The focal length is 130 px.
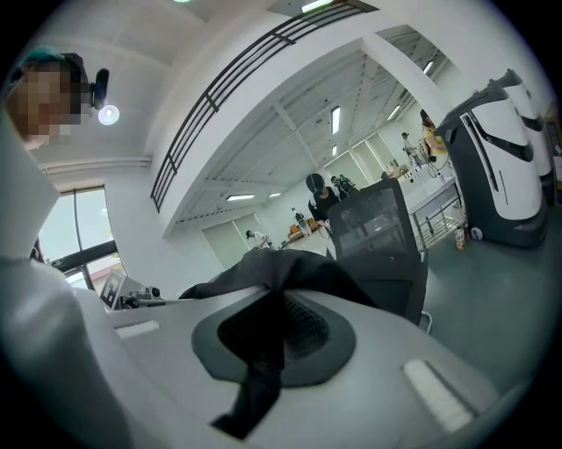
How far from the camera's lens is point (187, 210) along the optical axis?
322.3 cm

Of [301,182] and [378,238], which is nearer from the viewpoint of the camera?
[378,238]

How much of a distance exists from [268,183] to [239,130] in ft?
10.784

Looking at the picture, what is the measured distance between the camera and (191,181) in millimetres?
1930

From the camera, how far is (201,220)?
13.877 feet

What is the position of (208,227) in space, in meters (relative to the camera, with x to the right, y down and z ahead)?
(-2.465, 0.232, 4.361)

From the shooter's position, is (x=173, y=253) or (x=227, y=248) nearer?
(x=173, y=253)

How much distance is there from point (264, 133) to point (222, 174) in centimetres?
122.5

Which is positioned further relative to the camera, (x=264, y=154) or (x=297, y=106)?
(x=264, y=154)

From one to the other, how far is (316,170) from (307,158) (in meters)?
1.052

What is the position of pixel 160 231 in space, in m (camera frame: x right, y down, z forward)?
(-3.197, 0.274, 2.892)

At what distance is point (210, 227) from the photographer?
444.2 centimetres

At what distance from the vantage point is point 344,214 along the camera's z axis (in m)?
0.764

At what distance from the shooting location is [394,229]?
0.496 meters

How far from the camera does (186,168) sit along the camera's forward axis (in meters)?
1.922

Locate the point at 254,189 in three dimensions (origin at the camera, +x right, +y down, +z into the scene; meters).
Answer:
(-0.830, -1.057, 4.399)

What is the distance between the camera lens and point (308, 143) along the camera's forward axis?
11.420ft

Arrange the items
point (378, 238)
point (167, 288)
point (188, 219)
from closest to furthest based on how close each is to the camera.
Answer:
1. point (378, 238)
2. point (167, 288)
3. point (188, 219)

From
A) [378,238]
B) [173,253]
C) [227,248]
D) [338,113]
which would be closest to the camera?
[378,238]

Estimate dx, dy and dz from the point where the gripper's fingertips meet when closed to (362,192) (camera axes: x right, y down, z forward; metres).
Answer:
(0.461, -0.208, 0.540)

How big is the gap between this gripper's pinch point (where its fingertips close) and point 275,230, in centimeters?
658.0

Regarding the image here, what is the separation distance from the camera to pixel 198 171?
182.0cm

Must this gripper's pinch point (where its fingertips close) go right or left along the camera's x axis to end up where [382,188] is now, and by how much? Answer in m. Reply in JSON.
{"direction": "right", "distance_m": 0.505}

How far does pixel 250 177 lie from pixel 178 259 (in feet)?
10.026

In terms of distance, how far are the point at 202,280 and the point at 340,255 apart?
13.045ft

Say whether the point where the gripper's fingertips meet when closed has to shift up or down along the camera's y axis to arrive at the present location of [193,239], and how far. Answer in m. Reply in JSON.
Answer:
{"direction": "down", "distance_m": 0.537}

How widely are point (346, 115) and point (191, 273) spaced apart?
6.134 meters
